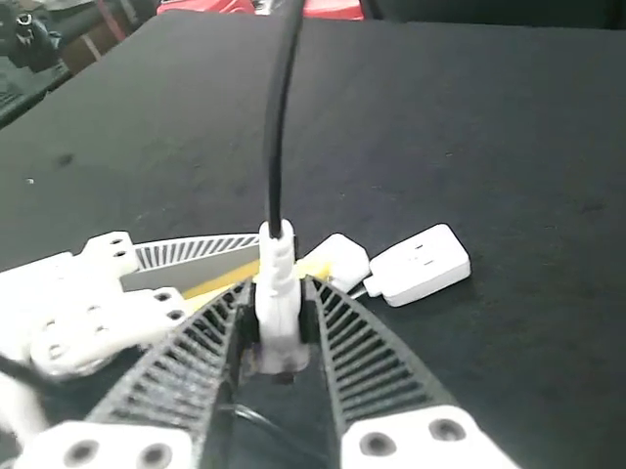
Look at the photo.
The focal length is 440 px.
nearer to lens (point <470, 314> / point <534, 107>) = point <470, 314>
viewer distance to point <158, 370> (m) = 0.090
point <561, 33> camera range (m) = 0.367
